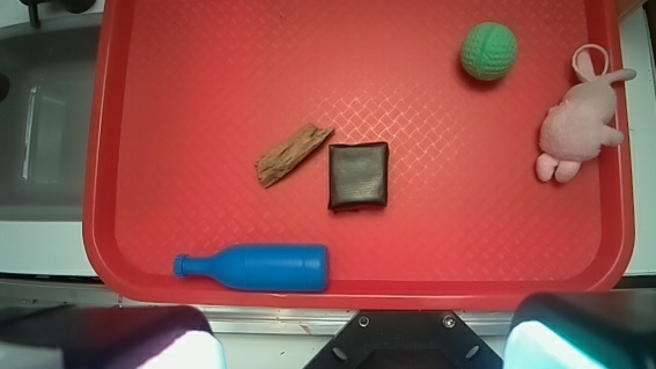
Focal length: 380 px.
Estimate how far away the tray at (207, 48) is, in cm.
29.4
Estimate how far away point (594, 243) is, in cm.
28.6
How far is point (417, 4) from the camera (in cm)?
30.9
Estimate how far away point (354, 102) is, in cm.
30.1
